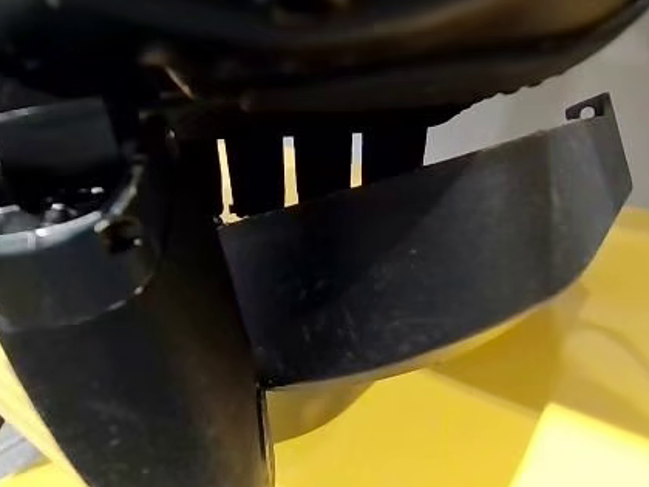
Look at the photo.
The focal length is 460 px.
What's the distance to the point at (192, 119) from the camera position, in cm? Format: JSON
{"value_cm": 6.7}
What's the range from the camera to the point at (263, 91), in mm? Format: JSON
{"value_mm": 61}
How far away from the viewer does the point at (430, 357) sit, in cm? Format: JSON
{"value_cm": 8.4}
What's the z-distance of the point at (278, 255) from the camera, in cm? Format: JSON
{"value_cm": 7.9}
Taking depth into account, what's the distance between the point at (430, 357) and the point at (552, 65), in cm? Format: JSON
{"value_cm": 4.9}
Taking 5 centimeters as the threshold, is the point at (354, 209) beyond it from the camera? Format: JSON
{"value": true}
